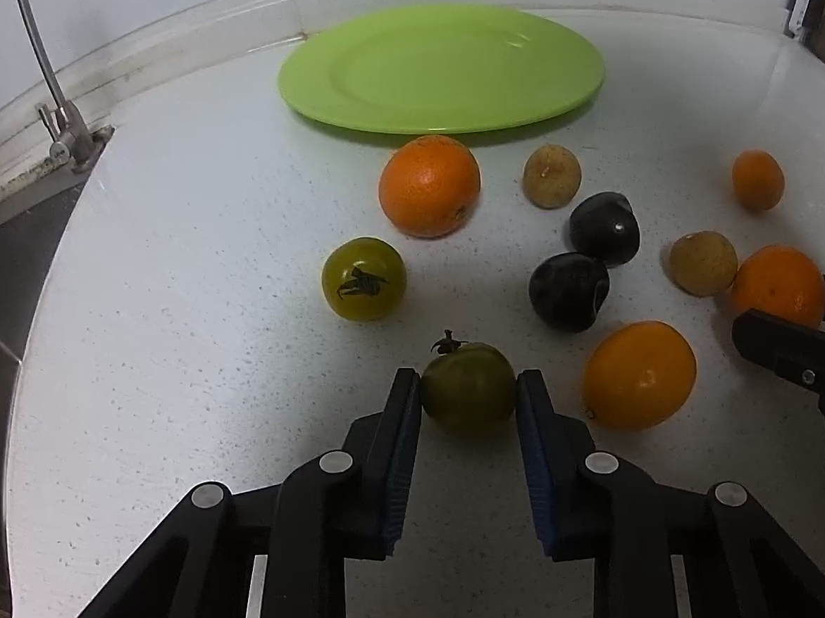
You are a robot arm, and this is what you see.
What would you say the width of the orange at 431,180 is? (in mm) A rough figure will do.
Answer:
40 millimetres
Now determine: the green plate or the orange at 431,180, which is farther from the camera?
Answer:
the green plate
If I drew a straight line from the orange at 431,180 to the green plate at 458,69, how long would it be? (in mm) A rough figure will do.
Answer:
161 millimetres
